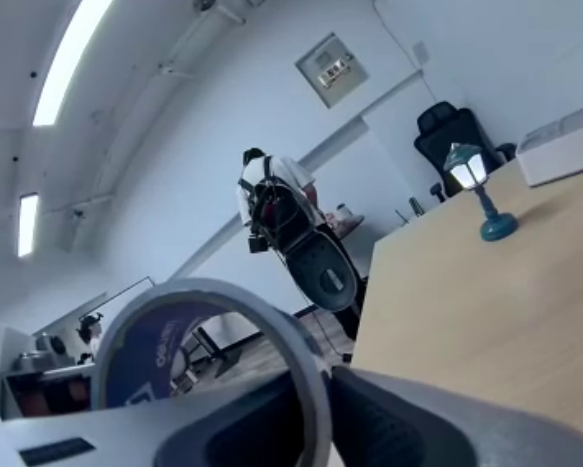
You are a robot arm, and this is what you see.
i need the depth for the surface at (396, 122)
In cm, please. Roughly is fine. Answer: 191 centimeters
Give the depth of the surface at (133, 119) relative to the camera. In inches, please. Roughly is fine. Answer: 100 inches
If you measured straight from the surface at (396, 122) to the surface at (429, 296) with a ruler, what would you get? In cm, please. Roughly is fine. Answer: 197 centimeters
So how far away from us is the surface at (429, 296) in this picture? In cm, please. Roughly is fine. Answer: 38 centimeters
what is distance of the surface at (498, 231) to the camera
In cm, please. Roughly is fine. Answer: 36 centimeters
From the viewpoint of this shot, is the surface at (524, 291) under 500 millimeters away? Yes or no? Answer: Yes
